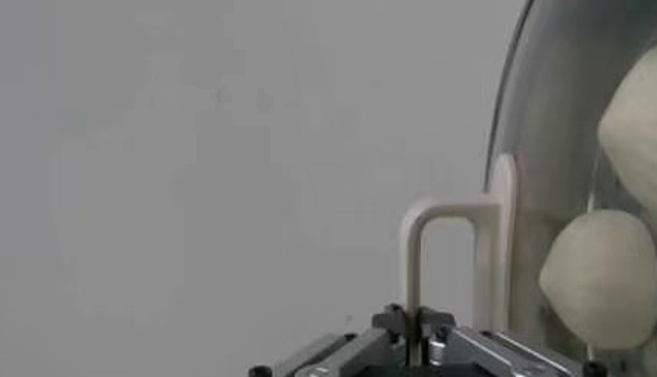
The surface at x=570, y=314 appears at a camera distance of 25.7 centimetres.
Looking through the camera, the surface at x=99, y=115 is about 52.6 centimetres away.
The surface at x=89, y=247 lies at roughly 52.3 centimetres from the camera.
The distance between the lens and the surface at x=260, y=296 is 51.7 centimetres.
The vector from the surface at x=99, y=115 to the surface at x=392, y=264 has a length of 32.7 centimetres.
